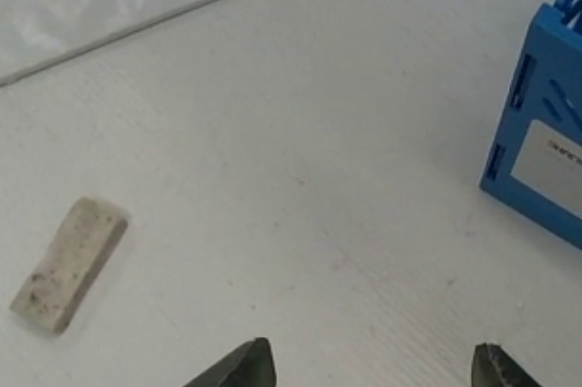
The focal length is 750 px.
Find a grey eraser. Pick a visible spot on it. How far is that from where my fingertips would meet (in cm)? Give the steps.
Where the fingertips would meet: pixel (371, 363), depth: about 14.9 cm
Grey eraser: pixel (69, 265), depth: about 29.9 cm
Forward = object depth - fingertip depth = 29.9 - 14.9 = 15.0 cm
Right of the fingertips: about -12.8 cm
Down from the fingertips: about -2.2 cm
Straight-line distance = sqrt(forward^2 + right^2 + down^2) = sqrt(15.0^2 + (-12.8)^2 + (-2.2)^2) = 19.8 cm
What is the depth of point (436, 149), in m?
0.324
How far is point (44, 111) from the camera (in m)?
0.326
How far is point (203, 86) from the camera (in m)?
0.329
